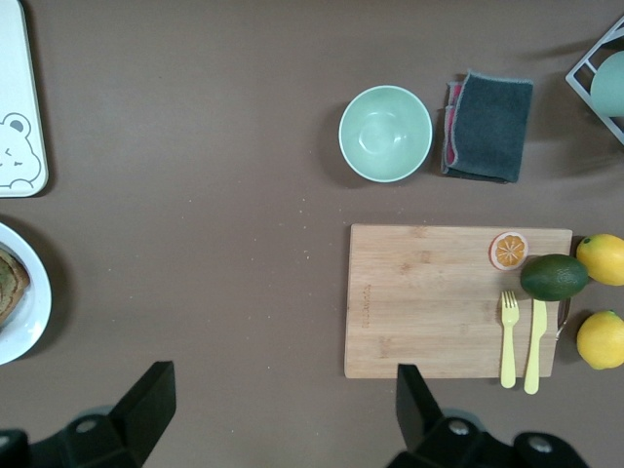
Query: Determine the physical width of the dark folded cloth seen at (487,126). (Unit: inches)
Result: 4.7 inches
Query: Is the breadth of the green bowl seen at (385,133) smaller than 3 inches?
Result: no
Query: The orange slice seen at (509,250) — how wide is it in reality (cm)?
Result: 5.9 centimetres
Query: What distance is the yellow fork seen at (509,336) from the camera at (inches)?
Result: 22.7 inches
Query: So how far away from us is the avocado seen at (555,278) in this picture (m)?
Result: 0.509 metres
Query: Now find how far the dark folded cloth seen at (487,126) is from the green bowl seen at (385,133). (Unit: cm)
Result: 14.3 centimetres
